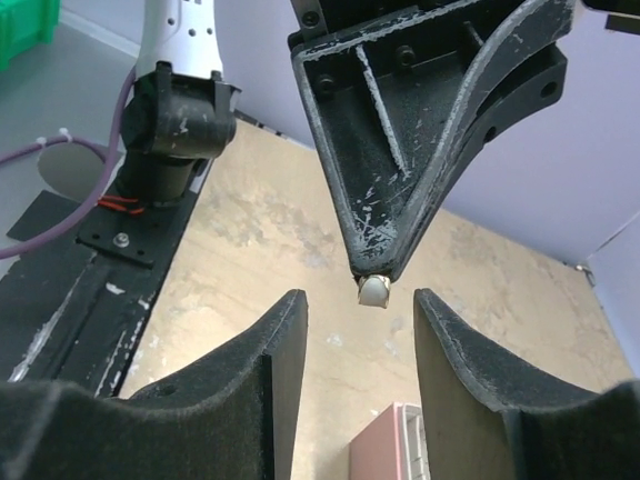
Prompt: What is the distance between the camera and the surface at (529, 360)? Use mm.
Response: ~626 mm

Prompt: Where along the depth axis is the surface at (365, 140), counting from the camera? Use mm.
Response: ~160 mm

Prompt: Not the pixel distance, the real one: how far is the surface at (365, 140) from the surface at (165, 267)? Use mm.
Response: ~361 mm

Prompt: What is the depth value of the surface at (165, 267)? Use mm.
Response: ~477 mm

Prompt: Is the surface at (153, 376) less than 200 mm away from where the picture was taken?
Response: no

